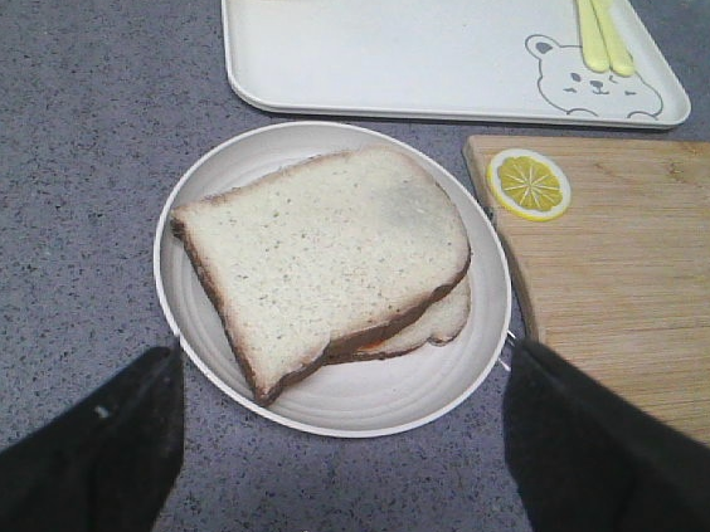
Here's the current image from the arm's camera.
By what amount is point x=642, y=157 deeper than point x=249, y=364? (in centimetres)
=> About 18.1 centimeters.
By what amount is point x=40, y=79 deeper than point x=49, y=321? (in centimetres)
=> About 7.8 centimeters.
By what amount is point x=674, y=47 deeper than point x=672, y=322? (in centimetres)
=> About 19.3 centimeters.
